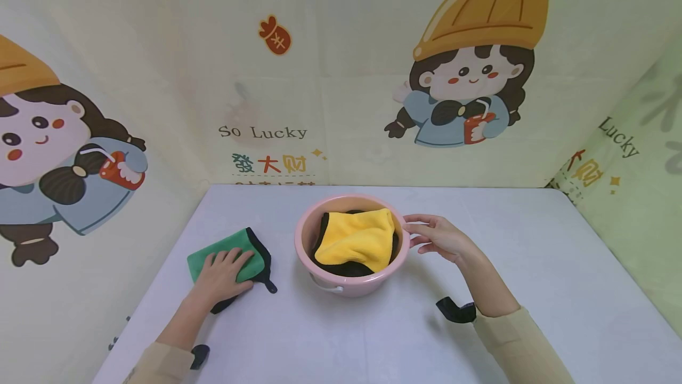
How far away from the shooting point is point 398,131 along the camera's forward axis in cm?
57.7

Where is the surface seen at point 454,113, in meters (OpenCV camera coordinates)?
(0.240, -0.186, 0.527)

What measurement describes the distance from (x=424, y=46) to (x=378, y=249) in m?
0.404

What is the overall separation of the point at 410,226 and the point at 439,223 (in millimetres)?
47

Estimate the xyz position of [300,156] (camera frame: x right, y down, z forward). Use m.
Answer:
(-0.107, -0.101, 0.639)

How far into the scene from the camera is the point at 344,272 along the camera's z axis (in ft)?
1.554

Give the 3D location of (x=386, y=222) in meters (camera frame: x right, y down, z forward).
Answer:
(0.078, 0.061, 0.433)

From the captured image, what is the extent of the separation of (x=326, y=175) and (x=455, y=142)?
0.339 meters

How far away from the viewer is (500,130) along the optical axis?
22.01 inches

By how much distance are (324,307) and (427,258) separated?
0.242m

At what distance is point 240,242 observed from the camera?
1.824ft

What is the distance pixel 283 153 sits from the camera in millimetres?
632

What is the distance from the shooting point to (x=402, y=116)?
545mm

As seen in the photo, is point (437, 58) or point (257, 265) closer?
point (437, 58)

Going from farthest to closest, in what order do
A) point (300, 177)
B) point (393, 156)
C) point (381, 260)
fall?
point (300, 177)
point (393, 156)
point (381, 260)

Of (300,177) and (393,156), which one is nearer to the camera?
(393,156)

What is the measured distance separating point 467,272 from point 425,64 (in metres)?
0.408

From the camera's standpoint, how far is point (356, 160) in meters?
0.640

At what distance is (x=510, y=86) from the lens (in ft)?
1.603

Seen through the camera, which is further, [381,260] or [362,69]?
[362,69]

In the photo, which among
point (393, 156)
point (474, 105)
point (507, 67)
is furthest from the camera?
point (393, 156)

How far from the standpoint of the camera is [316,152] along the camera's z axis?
62.4cm

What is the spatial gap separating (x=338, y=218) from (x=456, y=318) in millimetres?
263
